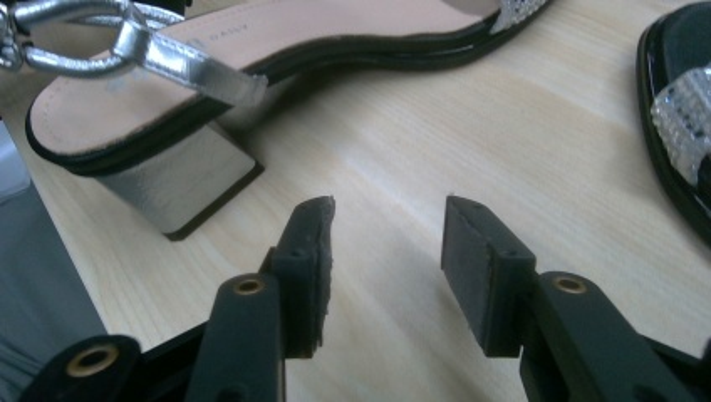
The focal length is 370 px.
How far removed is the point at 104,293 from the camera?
0.142m

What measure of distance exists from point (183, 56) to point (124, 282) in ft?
0.318

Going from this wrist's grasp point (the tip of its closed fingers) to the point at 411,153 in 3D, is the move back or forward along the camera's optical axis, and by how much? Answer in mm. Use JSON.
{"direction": "forward", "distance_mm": 36}

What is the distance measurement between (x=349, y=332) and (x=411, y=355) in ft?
0.068

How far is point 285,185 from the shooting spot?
15.2 centimetres

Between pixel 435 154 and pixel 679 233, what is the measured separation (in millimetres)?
83

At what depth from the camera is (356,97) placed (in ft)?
0.555

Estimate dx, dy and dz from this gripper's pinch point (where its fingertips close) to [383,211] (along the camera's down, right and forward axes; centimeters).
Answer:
(-0.2, 0.2, 2.5)

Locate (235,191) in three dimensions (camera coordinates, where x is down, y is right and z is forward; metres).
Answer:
(-0.004, -0.051, 0.155)

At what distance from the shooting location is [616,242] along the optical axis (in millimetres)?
118

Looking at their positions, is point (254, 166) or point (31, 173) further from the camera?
point (31, 173)

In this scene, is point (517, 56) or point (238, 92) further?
point (517, 56)

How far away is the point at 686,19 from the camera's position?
0.437 feet

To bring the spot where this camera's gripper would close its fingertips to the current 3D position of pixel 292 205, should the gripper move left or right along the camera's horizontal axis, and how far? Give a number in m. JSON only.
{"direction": "left", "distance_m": 0.034}

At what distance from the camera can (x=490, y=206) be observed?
131mm

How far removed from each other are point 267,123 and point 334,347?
10.6 cm

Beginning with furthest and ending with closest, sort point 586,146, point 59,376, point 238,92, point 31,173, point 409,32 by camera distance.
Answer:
1. point 31,173
2. point 409,32
3. point 586,146
4. point 238,92
5. point 59,376

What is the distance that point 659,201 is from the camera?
0.398 feet

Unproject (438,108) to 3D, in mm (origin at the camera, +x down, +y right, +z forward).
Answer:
(-40, 36, 158)

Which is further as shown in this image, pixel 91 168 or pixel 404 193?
pixel 404 193

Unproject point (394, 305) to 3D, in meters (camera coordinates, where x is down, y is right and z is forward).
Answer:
(0.034, 0.013, 0.120)

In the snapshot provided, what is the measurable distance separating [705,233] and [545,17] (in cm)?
11.7

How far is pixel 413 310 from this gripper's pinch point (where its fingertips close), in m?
0.031

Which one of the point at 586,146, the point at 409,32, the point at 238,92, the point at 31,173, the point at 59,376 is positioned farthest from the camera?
the point at 31,173

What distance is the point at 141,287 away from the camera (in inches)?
5.54

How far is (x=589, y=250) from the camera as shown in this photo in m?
0.118

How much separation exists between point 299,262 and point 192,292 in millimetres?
86
